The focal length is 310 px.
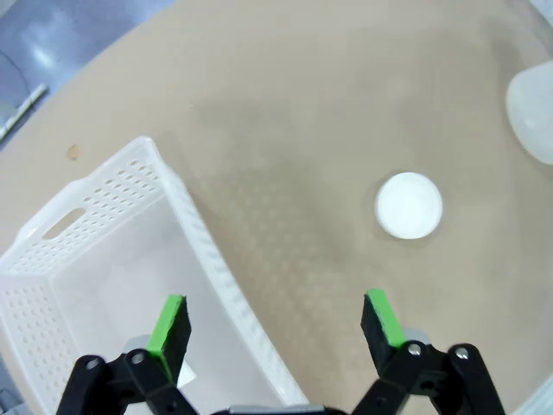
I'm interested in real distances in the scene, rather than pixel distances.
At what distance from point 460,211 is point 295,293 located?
161 mm

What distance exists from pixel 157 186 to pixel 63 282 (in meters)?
0.15

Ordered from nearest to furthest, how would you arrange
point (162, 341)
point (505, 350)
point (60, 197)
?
point (162, 341), point (60, 197), point (505, 350)

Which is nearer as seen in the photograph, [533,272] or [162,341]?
[162,341]

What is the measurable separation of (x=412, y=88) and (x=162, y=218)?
26.0 centimetres

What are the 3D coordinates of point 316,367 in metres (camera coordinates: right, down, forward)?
(0.035, 0.128, 0.237)

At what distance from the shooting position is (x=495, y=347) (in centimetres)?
22.2

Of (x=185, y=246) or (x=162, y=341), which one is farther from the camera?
(x=185, y=246)

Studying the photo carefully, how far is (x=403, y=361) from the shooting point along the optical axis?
85mm

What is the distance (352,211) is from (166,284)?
0.17 metres

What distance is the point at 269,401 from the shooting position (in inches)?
9.29

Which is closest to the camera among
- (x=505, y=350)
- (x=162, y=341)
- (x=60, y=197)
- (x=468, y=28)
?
(x=162, y=341)

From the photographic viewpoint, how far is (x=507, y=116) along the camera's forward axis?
24.7 centimetres

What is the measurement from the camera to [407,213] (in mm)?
240

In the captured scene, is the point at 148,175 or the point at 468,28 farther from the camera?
the point at 468,28

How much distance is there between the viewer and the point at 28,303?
0.22 metres

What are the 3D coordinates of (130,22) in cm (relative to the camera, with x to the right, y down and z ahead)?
(-78.2, -103.4, 134.8)

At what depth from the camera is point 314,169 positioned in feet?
0.85

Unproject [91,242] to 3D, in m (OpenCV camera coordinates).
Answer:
(-0.176, 0.028, 0.264)

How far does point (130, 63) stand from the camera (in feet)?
0.96

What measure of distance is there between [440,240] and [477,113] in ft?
0.44

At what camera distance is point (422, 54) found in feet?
0.86

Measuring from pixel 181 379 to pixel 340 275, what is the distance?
0.17 metres
